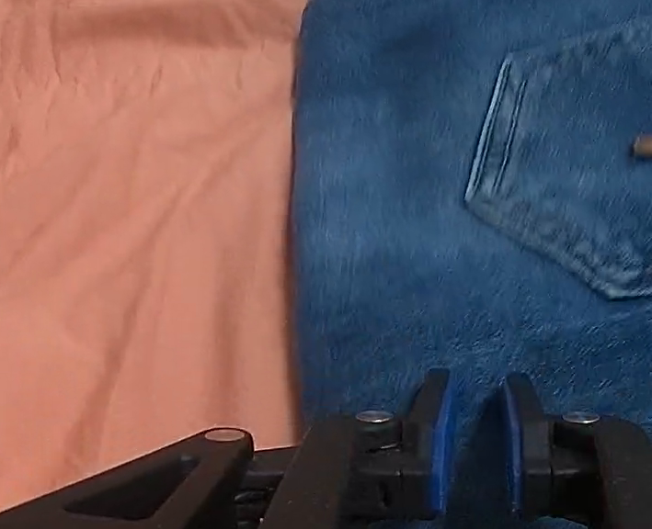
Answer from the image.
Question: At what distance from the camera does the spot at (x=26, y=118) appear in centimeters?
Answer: 27.9 centimeters.

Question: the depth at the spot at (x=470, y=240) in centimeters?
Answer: 18.6 centimeters.

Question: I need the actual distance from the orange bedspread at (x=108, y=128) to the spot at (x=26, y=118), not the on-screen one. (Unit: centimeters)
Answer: 4.7 centimeters.

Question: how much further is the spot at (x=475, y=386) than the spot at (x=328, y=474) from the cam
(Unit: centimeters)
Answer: 7.1 centimeters.

